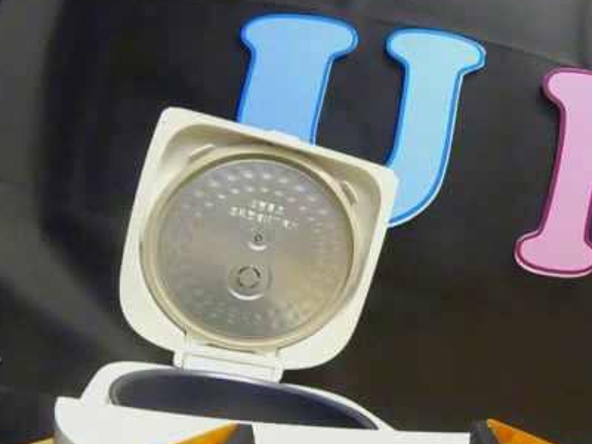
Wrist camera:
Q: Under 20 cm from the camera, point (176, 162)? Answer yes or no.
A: no
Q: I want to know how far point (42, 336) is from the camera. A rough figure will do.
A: about 67 cm
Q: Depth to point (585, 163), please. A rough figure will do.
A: about 51 cm
